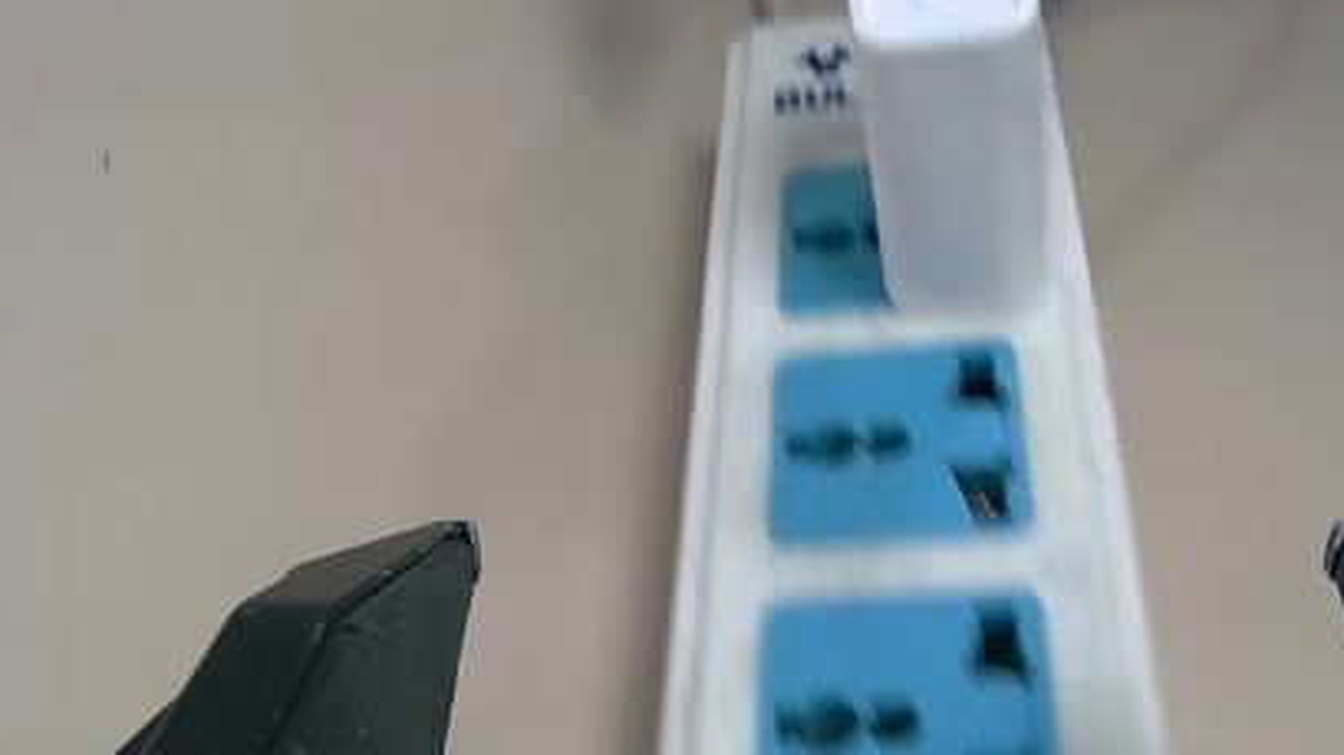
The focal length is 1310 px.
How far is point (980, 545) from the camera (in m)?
0.159
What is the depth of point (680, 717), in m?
0.151
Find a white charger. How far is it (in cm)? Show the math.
Position in the image: (953, 70)
Opposite edges: (866, 105), (1049, 86)
Apparent size = √((1049 − 866)² + (105 − 86)²) = 184 px
Physical size ≈ 2.3 cm
Distance = focal length × physical size ÷ apparent size = 1310 × 2.3 ÷ 184 = 16.4 cm
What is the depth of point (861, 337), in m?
0.185
